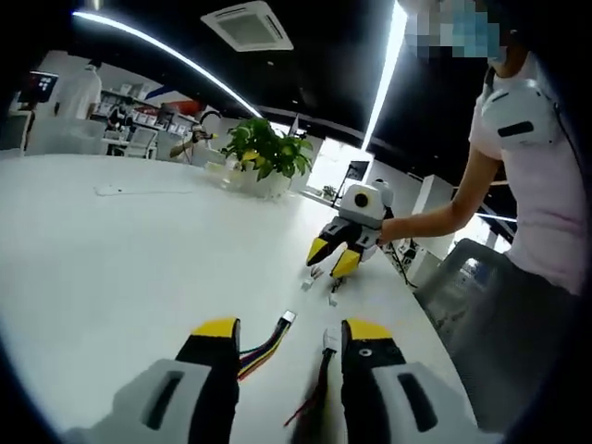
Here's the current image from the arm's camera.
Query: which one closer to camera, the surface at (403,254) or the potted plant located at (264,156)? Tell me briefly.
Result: The potted plant located at (264,156) is the nearer one.
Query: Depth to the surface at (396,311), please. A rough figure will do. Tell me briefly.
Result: The depth is 9 inches.
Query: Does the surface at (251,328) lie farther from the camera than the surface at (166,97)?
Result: no
